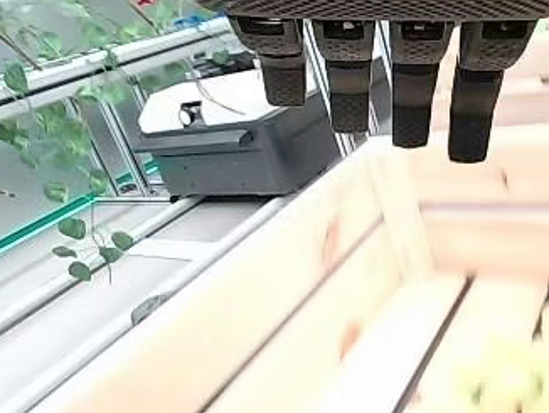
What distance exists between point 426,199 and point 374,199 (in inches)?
1.89

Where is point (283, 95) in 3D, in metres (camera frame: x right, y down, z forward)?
(0.003, -0.035, 0.159)

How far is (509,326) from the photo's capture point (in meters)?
0.341

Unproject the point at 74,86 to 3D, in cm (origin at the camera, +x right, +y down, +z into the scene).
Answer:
(-26.1, -16.3, 74.1)

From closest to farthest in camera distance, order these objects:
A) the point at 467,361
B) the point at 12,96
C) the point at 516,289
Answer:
1. the point at 467,361
2. the point at 516,289
3. the point at 12,96

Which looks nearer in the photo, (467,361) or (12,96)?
(467,361)

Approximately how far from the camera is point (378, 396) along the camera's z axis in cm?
34.3

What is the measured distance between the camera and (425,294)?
41.0cm

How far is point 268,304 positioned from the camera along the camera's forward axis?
34.8cm

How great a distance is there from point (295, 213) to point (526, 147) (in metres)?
0.180

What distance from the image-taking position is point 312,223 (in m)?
0.377

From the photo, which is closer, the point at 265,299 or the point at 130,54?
the point at 265,299

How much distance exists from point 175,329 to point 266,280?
0.070m

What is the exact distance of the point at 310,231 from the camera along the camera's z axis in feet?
1.231

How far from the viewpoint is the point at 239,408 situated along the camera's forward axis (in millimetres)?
328

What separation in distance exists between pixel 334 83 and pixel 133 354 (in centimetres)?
19.3

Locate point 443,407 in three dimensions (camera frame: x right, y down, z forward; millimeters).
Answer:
(97, 114, 285)

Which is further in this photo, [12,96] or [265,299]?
[12,96]

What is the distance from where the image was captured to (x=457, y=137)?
151 millimetres

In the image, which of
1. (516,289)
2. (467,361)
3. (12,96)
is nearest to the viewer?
(467,361)

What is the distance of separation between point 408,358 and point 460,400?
0.083 meters

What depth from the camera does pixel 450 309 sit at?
0.383m

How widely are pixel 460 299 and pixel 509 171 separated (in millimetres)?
108
